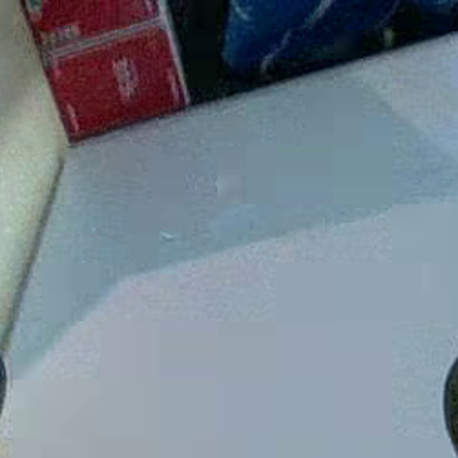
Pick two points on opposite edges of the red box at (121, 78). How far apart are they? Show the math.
Real span ≈ 13.1 cm
Endpoints: (56, 98), (178, 61)
Apparent span = √((178 - 56)² + (98 - 61)²) = 127 px
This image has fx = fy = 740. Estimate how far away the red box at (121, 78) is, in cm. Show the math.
Distance = focal length · real span / apparent span = 740 · 13.1 / 127 = 76.3 cm
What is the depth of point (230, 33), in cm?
82.1
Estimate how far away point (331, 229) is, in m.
0.418
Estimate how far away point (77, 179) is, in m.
0.625
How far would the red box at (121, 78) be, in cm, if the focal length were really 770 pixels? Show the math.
Distance = focal length · real span / apparent span = 770 · 13.1 / 127 = 79.4 cm
